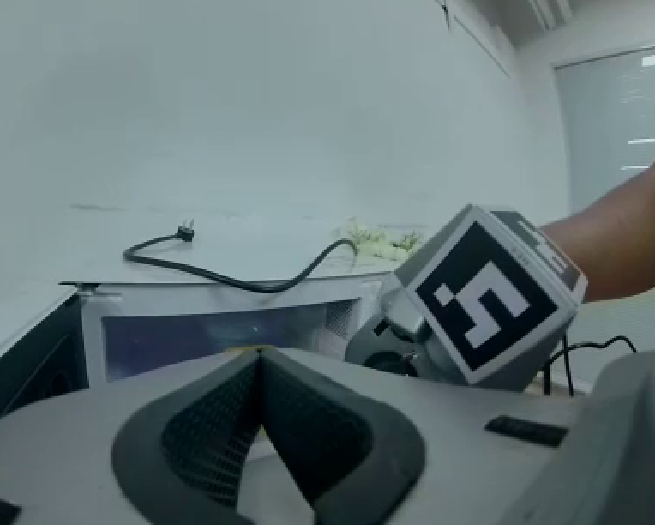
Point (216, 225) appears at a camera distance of 49.8 centimeters.
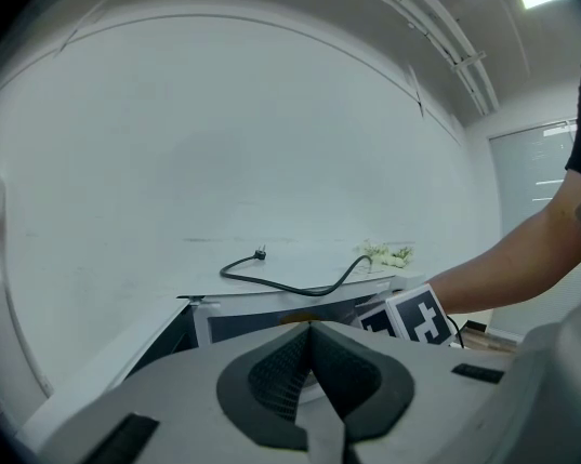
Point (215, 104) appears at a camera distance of 48.5 centimeters.
